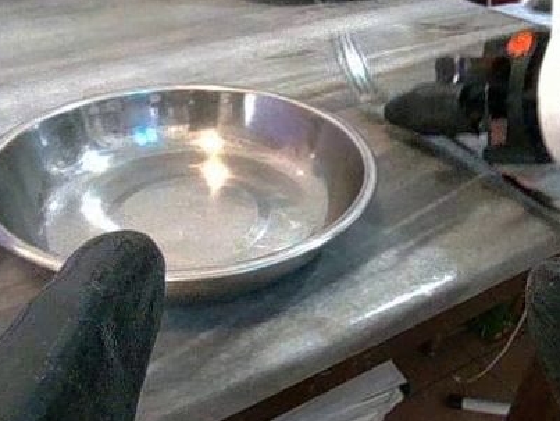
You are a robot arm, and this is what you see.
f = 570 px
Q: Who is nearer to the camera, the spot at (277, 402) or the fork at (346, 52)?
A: The spot at (277, 402).
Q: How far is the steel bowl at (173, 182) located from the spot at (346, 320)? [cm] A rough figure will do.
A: 11 cm.
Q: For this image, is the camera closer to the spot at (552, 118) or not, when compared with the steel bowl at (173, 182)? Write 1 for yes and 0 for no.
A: 1
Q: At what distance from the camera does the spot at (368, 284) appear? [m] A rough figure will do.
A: 0.22 m.
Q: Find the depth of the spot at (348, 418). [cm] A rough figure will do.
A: 72 cm.
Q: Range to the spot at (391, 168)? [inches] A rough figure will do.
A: 11 in.
